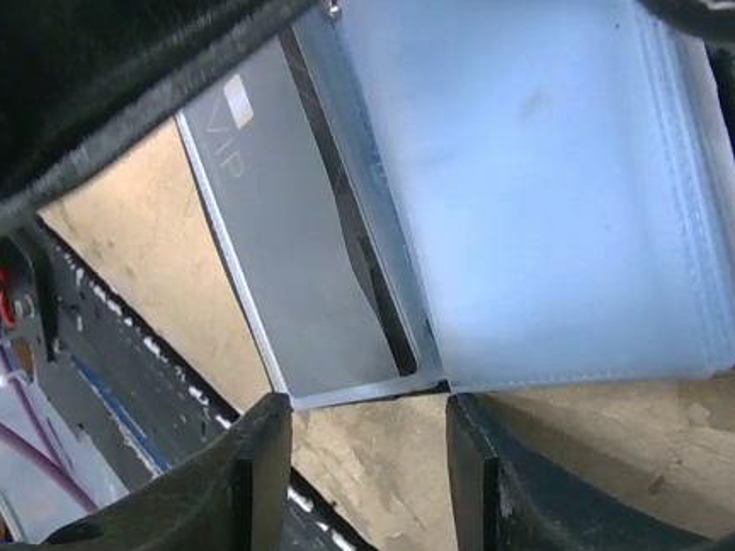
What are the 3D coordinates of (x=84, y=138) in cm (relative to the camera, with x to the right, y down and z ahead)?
(-3.2, -1.6, 7.8)

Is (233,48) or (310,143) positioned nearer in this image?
(233,48)

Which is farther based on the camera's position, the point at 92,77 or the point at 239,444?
the point at 239,444

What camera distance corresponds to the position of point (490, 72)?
0.371 ft

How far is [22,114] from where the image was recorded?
0.269 feet

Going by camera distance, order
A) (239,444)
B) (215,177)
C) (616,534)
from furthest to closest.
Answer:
(215,177) > (239,444) > (616,534)

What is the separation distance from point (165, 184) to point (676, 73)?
0.184 meters

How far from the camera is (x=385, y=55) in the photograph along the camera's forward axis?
0.426 ft

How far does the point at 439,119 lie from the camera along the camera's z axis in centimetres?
12.3

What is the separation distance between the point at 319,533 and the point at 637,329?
14.4 cm

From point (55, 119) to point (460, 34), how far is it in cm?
6.7

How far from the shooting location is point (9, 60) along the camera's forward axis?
3.10 inches

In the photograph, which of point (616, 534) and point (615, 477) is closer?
point (616, 534)

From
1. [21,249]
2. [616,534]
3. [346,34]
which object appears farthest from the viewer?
[21,249]

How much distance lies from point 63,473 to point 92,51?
0.429 m

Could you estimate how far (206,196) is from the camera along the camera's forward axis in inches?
7.52

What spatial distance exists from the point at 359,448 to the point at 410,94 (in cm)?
10.2

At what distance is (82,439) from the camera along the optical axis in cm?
39.1

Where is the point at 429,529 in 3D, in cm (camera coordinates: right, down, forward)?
(1.6, 6.8, 17.2)

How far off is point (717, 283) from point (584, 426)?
45 millimetres

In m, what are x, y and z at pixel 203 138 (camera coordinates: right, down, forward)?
(-0.044, -0.037, 0.184)

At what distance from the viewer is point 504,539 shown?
0.078m

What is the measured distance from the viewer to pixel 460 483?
11.5cm
